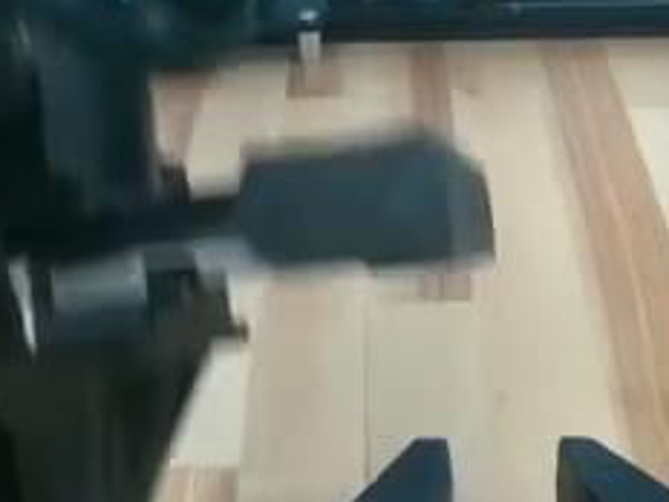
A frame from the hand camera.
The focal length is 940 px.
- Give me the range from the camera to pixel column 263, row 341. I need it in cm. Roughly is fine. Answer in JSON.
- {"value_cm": 37}
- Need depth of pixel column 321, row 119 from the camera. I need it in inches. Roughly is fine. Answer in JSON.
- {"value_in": 19}
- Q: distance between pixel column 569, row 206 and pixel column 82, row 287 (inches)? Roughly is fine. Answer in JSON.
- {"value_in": 12}
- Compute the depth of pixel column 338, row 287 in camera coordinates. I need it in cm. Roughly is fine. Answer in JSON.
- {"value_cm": 39}
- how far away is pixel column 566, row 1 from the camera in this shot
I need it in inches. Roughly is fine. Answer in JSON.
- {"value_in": 21}
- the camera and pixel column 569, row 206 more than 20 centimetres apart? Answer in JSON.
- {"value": true}
